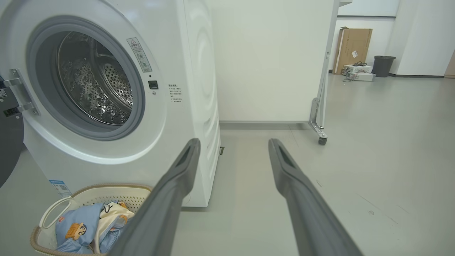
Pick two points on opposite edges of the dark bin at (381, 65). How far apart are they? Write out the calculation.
Physical span ≈ 22.1 cm
Edge pixels: (373, 64), (390, 67)
Span in pixels = sqrt((390 - 373)^2 + (67 - 64)^2) = 17 px
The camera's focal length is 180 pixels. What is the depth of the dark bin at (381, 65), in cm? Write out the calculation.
Distance = focal length * physical span / span in pixels = 180 * 22.1 / 17 = 234.0 cm
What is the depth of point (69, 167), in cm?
56.9
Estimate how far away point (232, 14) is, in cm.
85.7
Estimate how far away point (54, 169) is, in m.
0.578
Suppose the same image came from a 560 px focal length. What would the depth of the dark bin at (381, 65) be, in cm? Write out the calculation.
Distance = focal length * physical span / span in pixels = 560 * 22.1 / 17 = 728.0 cm
